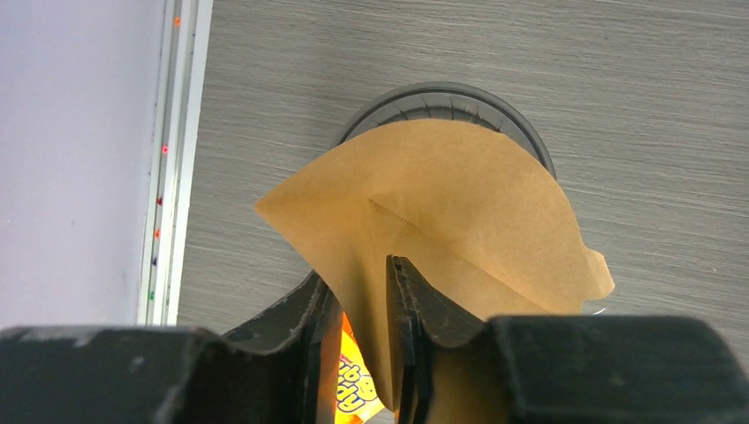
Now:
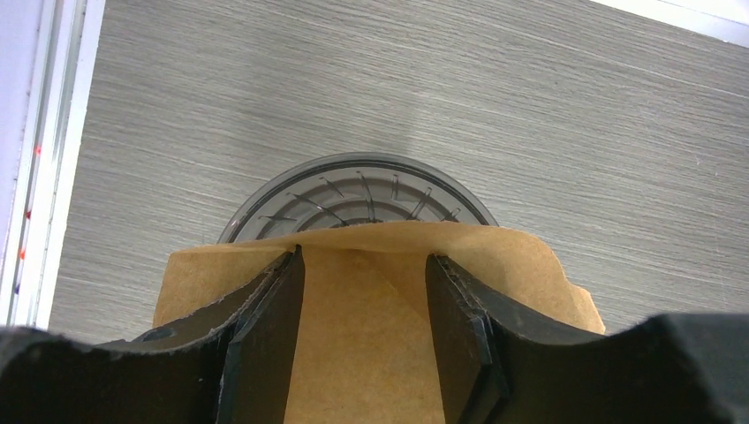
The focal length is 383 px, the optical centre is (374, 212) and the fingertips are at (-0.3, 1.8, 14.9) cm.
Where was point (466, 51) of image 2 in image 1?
[514, 20]
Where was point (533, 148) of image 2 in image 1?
[587, 103]
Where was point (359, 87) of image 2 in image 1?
[417, 65]
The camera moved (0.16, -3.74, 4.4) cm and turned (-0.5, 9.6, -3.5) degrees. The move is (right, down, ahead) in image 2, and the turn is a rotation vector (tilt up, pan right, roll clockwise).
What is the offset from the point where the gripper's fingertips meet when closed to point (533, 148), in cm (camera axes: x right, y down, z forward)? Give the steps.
Same point in image 1: (587, 103)
Lens distortion: small
Corrected for the turn = (587, 103) rotated by (0.5, -9.6, 3.5) degrees = (516, 118)
Parallax in y = 118 - 148 = -30 px
Pixels from centre = 118 - 212 = -94 px
Depth = (focal length * move down - pixels from centre * move ahead) / parallax = (383 * (-3.74) - (-94) * 4.4) / (-30) = (-1432.42 - (-413.6)) / (-30) = -1018.82 / (-30) = 34.0 cm
Right of the camera = (x - centre x) * depth / focal length = (533 - 374) * 34.0 / 383 = 14.1 cm
Down from the camera = (y - centre y) * depth / focal length = (148 - 212) * 34.0 / 383 = -5.7 cm
Offset = (right, down, depth) - fingertips = (14.1, -5.7, 34.0) - (-0.3, 1.8, 14.9) = (14.4, -7.5, 19.1) cm
Between the fingers? no
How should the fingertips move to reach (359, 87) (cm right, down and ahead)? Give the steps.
Same point in image 1: (417, 65)
Lens distortion: small
Corrected for the turn = (417, 65) rotated by (0.5, -9.6, 3.5) degrees = (362, 63)
Parallax in y = 63 - 87 = -24 px
Pixels from centre = 63 - 212 = -149 px
Depth = (focal length * move down - pixels from centre * move ahead) / parallax = (383 * (-3.74) - (-149) * 4.4) / (-24) = (-1432.42 - (-655.6)) / (-24) = -776.82 / (-24) = 32.4 cm
Right of the camera = (x - centre x) * depth / focal length = (359 - 374) * 32.4 / 383 = -1.3 cm
Down from the camera = (y - centre y) * depth / focal length = (87 - 212) * 32.4 / 383 = -10.6 cm
Offset = (right, down, depth) - fingertips = (-1.3, -10.6, 32.4) - (-0.3, 1.8, 14.9) = (-1.0, -12.4, 17.5) cm
Between the fingers? no
